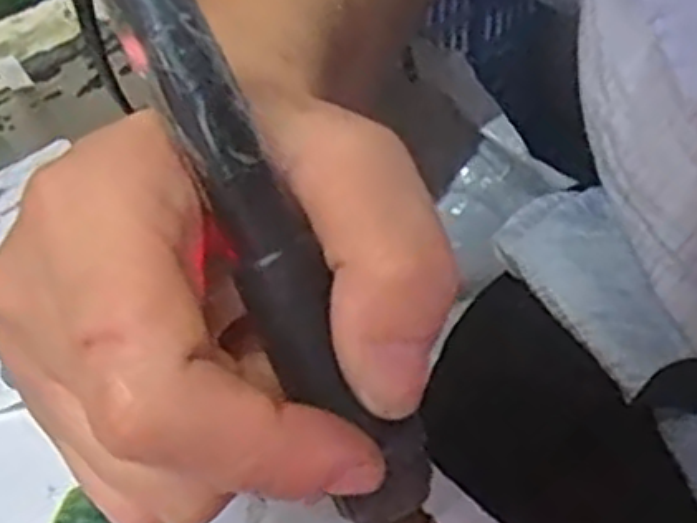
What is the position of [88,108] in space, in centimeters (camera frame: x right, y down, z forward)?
(-11.9, -7.0, 46.3)

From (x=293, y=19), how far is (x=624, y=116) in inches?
3.60

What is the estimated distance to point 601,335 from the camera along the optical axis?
0.373 meters

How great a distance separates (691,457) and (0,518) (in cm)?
22.5

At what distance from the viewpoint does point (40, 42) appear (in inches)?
17.63

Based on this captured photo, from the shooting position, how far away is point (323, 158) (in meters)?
0.185

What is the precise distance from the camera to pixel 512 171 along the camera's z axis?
841 mm

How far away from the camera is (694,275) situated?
26.5cm

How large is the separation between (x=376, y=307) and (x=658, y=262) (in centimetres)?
13.7

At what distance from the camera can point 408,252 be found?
6.71 inches

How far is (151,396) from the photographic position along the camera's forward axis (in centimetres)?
15.1

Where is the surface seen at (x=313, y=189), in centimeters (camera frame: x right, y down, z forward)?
(-0.6, -1.3, 18.3)

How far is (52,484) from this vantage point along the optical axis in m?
0.301

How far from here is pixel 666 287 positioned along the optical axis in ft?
0.927

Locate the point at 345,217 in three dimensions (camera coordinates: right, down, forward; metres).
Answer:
(0.000, -0.008, 0.176)
